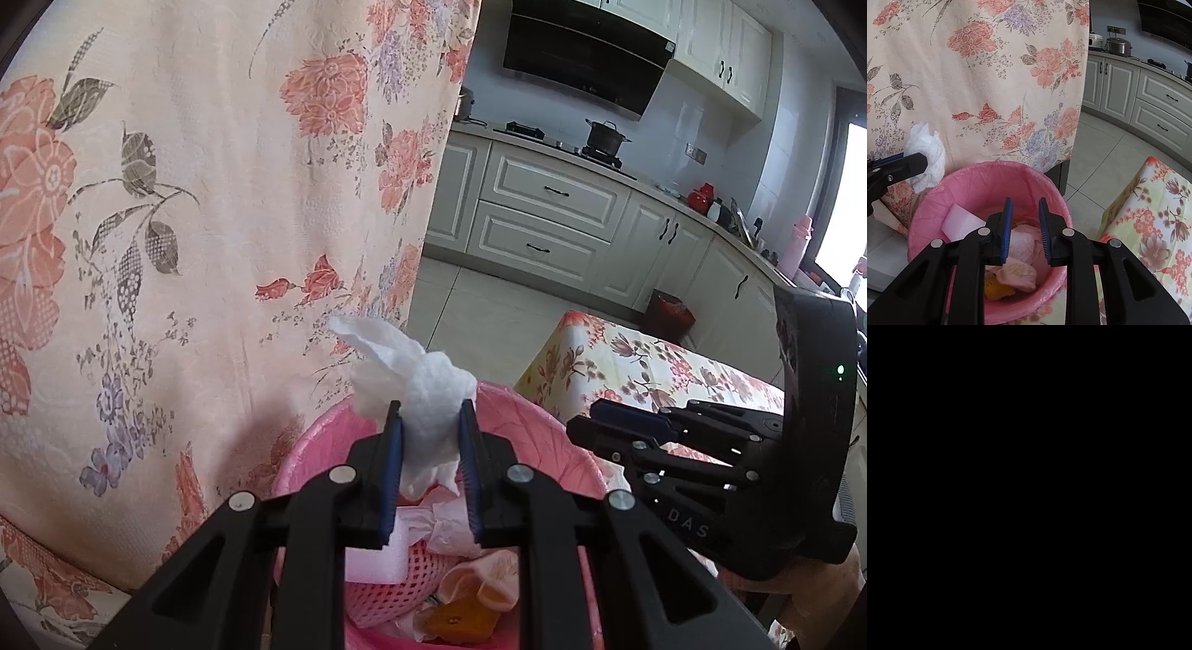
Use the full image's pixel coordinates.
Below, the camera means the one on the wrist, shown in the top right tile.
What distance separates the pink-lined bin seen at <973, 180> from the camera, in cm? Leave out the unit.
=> 26.5
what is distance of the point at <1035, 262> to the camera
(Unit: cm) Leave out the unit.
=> 24.0
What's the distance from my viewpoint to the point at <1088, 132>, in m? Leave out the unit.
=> 1.462
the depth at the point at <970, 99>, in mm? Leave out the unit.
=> 254
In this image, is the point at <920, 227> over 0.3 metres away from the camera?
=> No.
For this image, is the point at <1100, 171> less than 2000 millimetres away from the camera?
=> Yes.
